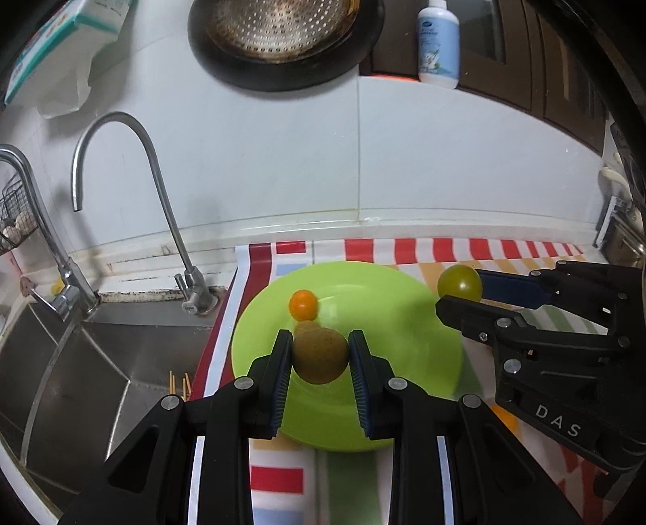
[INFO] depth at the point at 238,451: 4.8 centimetres
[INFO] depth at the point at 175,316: 29.7 centimetres
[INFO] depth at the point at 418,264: 33.2 centimetres
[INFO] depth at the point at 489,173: 29.7 centimetres
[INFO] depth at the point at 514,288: 11.2 centimetres
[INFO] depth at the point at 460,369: 19.9 centimetres
